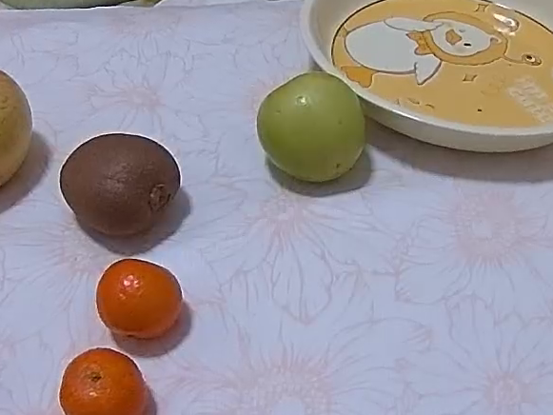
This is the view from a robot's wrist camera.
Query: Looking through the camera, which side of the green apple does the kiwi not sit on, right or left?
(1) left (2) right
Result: (2) right
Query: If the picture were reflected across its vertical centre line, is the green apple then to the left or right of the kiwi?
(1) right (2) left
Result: (2) left
